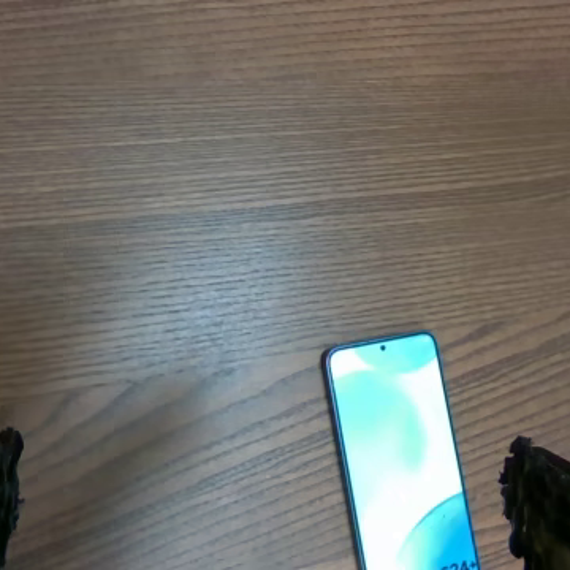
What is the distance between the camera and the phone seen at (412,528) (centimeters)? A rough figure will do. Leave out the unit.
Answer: 30
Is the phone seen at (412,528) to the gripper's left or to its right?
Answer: right
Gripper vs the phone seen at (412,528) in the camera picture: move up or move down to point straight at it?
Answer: down
